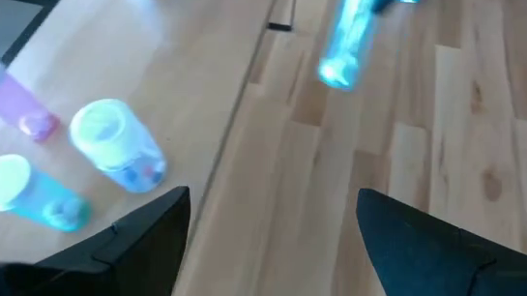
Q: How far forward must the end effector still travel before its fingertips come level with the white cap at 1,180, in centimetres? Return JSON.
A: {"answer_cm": 3.4}
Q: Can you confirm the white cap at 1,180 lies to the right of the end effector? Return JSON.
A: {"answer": false}
